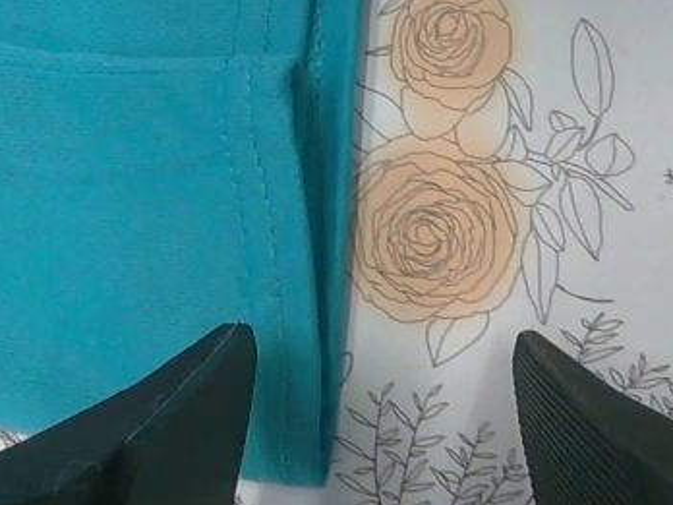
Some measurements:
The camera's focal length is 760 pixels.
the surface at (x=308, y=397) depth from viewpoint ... 6.4 in
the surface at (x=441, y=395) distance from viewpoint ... 6.4 in
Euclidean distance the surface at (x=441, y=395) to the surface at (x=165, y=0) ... 4.2 in
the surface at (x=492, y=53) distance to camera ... 6.3 in
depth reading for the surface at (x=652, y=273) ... 6.0 in
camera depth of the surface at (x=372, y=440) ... 6.5 in
